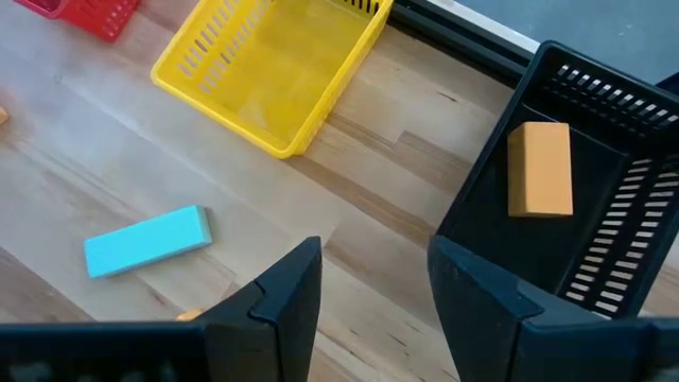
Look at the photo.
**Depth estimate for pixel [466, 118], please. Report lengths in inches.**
10.3

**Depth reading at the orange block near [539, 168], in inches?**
8.7

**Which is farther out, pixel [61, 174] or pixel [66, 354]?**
pixel [61, 174]

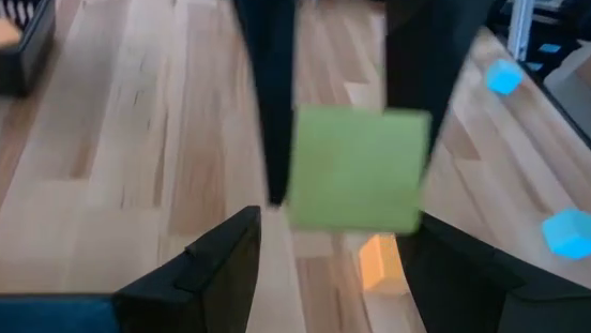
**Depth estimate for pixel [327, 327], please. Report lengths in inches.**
8.5

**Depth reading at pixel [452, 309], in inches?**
2.9

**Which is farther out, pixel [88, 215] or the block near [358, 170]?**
pixel [88, 215]

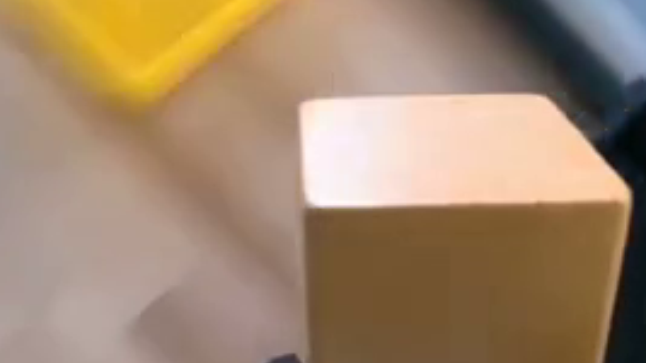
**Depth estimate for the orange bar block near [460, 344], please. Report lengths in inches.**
3.0

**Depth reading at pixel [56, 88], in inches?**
11.0

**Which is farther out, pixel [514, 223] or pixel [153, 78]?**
pixel [153, 78]

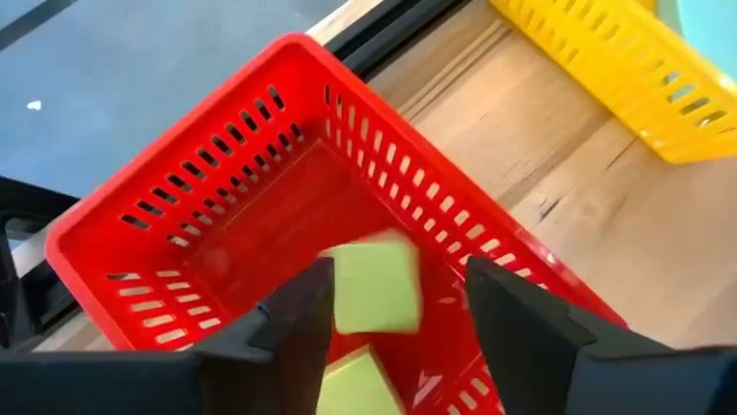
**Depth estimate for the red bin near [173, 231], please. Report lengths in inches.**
6.1

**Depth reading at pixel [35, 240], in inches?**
6.6

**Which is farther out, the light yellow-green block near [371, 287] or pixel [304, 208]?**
pixel [304, 208]

